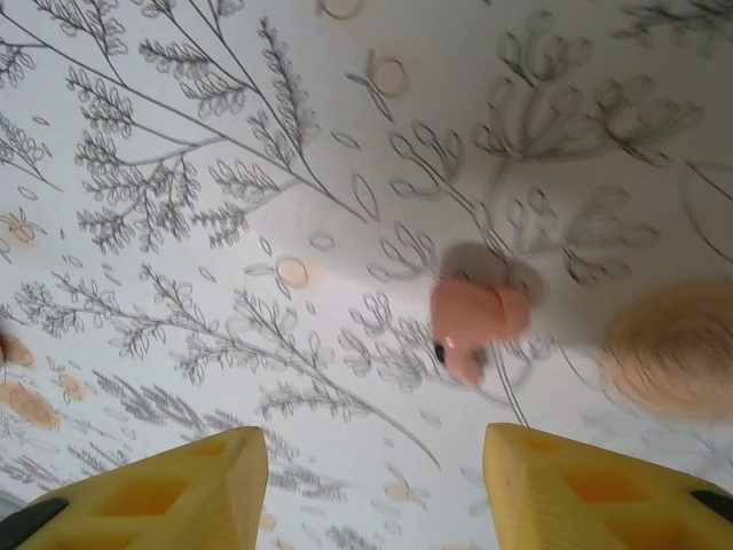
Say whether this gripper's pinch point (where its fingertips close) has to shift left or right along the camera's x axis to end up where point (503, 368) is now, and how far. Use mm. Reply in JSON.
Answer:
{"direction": "right", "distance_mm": 33}

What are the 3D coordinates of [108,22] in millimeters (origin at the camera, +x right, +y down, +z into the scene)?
(-58, -56, 98)

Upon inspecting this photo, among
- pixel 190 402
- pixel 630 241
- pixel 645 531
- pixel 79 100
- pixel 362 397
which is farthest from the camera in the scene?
pixel 190 402

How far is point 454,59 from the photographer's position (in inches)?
3.22

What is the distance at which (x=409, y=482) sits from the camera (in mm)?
150

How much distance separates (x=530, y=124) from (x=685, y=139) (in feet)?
0.086

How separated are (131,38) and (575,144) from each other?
9.7cm

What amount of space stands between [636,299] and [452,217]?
4.3cm

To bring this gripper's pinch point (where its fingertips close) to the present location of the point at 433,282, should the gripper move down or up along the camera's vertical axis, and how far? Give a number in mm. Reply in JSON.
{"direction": "up", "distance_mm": 34}

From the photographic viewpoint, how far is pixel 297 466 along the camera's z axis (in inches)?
6.49

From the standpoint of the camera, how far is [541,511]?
6.5 centimetres

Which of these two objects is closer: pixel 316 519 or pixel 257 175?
pixel 257 175

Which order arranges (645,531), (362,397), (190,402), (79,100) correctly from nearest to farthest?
(645,531)
(79,100)
(362,397)
(190,402)

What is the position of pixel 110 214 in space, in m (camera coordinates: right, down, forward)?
(-0.074, -0.017, 0.127)

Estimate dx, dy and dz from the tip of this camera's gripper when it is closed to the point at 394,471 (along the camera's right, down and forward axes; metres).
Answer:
(0.007, 0.030, 0.056)

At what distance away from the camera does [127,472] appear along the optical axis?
0.233 feet

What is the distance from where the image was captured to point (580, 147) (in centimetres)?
8.3

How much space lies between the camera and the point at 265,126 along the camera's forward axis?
0.100m

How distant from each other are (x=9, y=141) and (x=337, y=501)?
0.159 m

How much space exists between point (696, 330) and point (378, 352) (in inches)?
2.92

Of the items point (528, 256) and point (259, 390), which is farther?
point (259, 390)

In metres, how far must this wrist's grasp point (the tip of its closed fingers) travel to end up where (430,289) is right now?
0.038

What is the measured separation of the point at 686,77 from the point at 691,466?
95mm

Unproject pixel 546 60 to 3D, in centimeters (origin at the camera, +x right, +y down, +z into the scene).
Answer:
(3.1, -3.8, 7.8)

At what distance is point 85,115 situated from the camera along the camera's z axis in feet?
0.369

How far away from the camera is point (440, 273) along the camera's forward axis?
10.6cm

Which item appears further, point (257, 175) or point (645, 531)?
point (257, 175)
